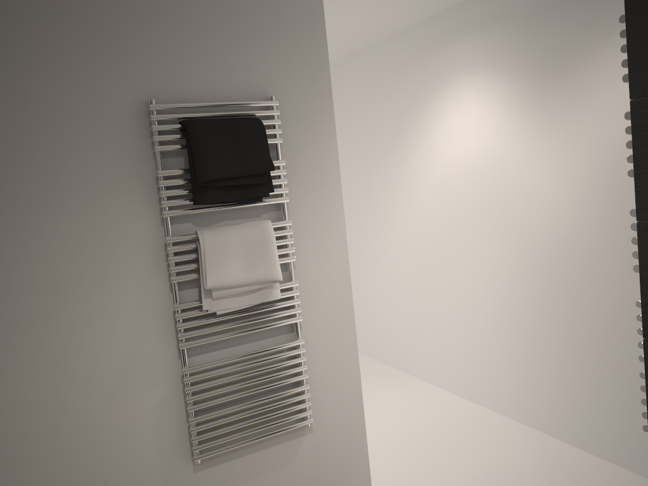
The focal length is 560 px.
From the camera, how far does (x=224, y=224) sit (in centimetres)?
205

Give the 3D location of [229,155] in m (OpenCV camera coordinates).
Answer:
(-0.32, -0.24, 1.92)

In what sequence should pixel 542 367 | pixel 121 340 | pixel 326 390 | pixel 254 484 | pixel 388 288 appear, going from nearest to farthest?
pixel 121 340 < pixel 254 484 < pixel 326 390 < pixel 542 367 < pixel 388 288

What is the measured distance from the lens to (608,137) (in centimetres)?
263

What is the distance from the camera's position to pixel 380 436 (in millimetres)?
3377

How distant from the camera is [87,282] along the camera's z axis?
1.84m

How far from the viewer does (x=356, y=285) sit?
4.89 metres

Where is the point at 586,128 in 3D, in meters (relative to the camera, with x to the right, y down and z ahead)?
(1.27, -0.46, 2.72)

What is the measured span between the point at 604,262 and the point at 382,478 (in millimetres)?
1567

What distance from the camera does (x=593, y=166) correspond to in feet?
8.90

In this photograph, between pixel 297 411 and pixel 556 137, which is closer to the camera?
pixel 297 411

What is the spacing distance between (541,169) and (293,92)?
1.53 m

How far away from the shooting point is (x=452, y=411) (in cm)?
362

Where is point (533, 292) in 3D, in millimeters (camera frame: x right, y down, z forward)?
(1176, 382, 3145)

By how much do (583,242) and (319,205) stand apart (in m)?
1.46

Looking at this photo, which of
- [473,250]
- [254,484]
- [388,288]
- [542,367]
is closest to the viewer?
[254,484]

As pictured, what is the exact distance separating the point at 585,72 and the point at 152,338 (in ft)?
7.50

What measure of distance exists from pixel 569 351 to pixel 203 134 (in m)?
2.26

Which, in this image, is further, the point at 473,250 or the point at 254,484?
the point at 473,250

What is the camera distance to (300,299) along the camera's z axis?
86.7 inches

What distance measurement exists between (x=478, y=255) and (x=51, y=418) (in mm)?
2540

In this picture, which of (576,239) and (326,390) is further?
(576,239)

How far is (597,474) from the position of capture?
2.75 meters
